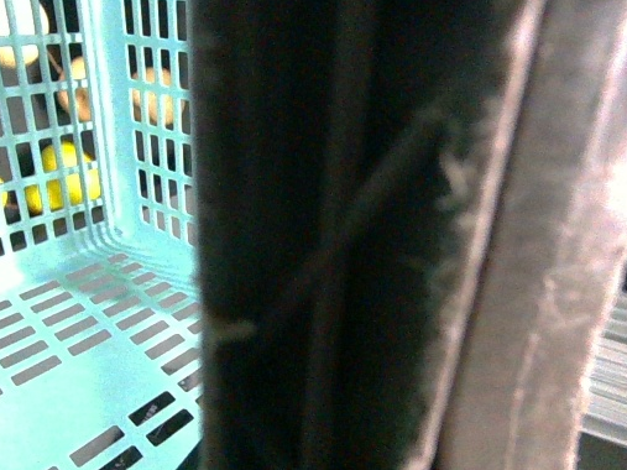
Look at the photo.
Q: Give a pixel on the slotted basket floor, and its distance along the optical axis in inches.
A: <26, 340>, 10.4 inches
